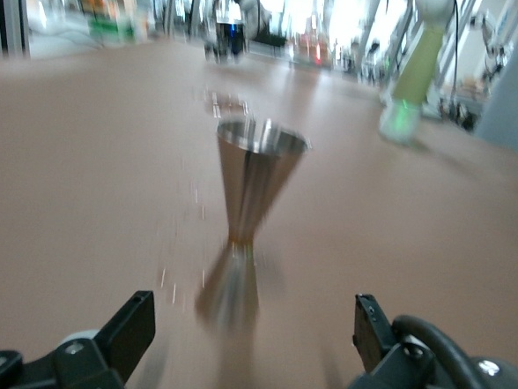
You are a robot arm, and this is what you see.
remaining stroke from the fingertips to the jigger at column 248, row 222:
71 millimetres
